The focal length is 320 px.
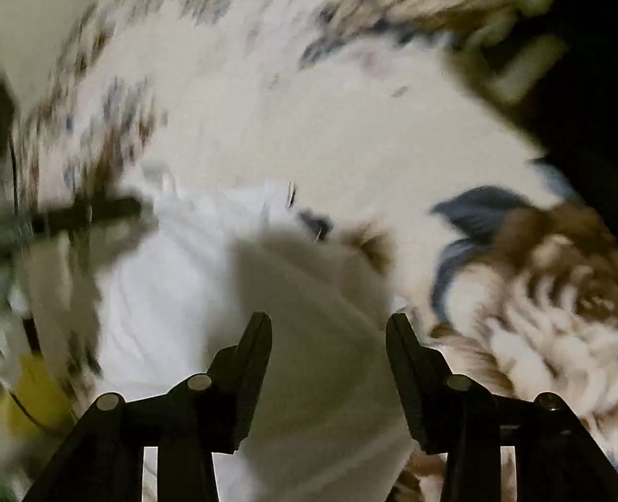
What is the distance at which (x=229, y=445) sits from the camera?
0.222 ft

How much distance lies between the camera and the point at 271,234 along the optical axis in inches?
9.17

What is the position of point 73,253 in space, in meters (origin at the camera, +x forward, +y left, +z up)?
(0.338, 0.314, -0.008)

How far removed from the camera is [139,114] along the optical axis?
33.9cm

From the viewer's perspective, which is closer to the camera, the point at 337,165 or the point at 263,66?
the point at 337,165

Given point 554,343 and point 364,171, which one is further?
point 364,171

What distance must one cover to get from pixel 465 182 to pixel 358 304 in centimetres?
10.7

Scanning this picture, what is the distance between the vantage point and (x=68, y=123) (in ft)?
1.432

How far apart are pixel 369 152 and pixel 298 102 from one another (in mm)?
84

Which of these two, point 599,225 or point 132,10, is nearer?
point 599,225

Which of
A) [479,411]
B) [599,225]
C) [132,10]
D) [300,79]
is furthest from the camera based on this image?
[132,10]

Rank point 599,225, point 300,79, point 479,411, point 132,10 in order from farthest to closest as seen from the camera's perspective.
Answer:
point 132,10, point 300,79, point 599,225, point 479,411

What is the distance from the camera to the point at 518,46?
0.133m

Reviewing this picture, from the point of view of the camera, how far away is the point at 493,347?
0.532ft

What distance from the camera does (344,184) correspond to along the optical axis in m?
0.218

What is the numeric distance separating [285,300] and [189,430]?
0.158 meters

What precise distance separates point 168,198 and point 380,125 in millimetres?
204

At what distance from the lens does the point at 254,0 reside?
31.5 centimetres

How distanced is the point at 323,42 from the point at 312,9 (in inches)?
2.65

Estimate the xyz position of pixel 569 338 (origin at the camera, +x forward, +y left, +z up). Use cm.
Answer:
(14.3, -16.1, -5.8)

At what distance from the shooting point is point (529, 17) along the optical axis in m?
0.115

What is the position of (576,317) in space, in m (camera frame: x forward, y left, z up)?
(0.144, -0.166, -0.045)

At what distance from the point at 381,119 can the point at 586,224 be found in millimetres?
168
